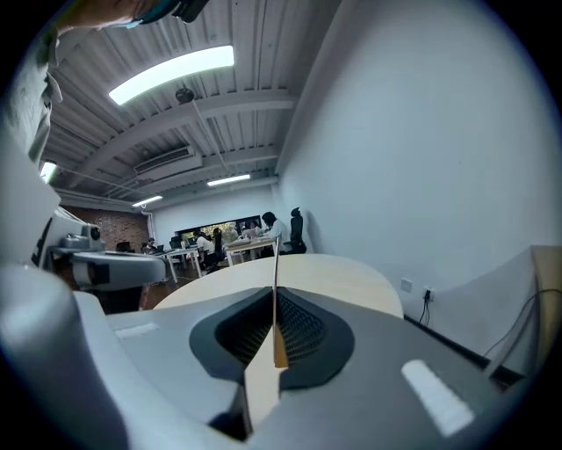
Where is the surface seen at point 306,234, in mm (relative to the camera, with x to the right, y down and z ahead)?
(616, 232, 2792)

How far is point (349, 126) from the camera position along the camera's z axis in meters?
0.967

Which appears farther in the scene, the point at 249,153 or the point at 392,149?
the point at 249,153

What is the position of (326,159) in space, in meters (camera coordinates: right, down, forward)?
(0.598, -0.793, 1.505)

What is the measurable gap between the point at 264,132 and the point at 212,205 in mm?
2831

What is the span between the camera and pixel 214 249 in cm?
345.2

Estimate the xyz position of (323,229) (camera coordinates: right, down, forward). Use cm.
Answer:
(70.6, 10.0, 199.5)

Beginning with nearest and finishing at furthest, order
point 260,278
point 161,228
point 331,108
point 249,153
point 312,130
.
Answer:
point 260,278 < point 331,108 < point 312,130 < point 249,153 < point 161,228

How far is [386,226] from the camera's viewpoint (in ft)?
2.872

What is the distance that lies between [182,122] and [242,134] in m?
1.406

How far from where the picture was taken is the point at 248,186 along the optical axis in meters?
4.217

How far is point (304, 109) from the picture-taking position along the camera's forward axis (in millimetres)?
1599

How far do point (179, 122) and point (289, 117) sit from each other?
175.9 centimetres

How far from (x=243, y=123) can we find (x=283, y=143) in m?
0.933

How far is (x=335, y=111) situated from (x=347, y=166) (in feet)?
1.991

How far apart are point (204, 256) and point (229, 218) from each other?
1.470m

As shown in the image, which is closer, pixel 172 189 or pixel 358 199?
pixel 358 199

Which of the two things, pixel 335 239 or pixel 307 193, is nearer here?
pixel 335 239

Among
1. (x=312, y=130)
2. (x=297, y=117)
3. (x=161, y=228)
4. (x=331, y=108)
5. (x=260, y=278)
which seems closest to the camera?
(x=260, y=278)

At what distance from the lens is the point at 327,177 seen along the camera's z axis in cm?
157.6

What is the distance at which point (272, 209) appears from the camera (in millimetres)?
4372

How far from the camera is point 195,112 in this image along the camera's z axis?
4.378 ft

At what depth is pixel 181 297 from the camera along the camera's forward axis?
0.459m
